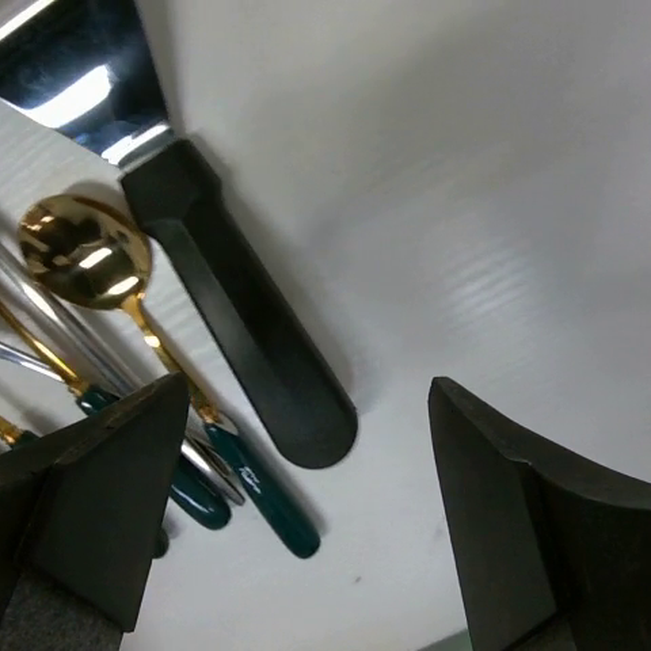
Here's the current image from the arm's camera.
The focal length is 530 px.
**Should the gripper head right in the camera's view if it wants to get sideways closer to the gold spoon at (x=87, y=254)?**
no

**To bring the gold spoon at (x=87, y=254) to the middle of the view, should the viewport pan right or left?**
left

